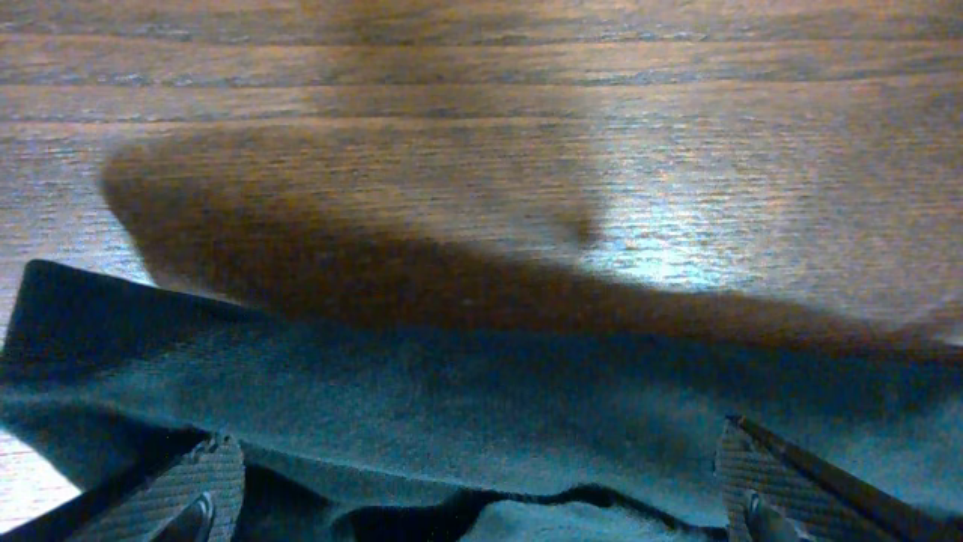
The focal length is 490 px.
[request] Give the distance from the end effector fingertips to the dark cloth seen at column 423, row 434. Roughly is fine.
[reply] 12 millimetres
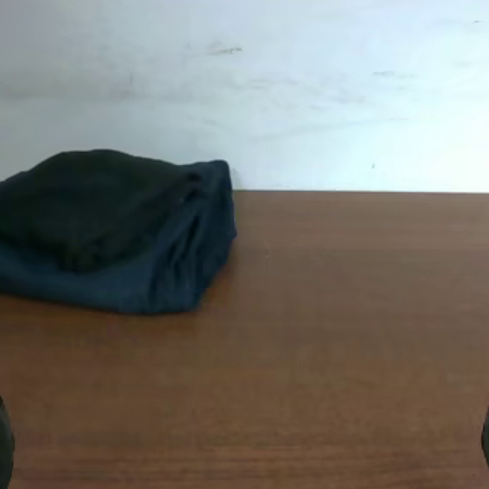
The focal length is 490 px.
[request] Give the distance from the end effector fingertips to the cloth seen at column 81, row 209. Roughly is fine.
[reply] 380 millimetres
